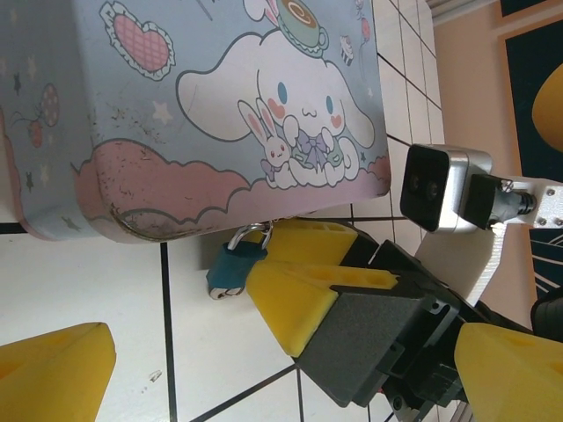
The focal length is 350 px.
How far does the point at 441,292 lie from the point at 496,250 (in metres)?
0.04

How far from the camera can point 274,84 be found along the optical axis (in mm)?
127

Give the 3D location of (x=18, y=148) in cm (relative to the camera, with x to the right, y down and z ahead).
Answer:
(-8.5, -2.1, 11.1)

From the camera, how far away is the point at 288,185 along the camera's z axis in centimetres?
12.8

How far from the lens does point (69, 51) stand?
0.08m

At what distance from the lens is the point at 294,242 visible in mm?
196

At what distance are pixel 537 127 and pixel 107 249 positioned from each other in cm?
71.1

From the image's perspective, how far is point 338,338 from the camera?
0.453ft

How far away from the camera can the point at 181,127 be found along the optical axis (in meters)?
0.09

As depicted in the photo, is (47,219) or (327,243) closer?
(47,219)

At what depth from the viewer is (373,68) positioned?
0.20 meters

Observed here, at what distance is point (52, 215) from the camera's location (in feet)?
0.34

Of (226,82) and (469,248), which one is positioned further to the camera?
(469,248)

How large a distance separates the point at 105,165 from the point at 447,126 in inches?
28.61

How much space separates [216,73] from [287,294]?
87 millimetres

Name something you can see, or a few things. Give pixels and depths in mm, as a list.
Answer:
- tin (176, 114): 93 mm

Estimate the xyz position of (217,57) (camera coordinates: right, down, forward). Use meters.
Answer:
(-0.019, -0.048, 0.106)

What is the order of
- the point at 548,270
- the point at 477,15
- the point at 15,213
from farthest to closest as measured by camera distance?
1. the point at 477,15
2. the point at 548,270
3. the point at 15,213
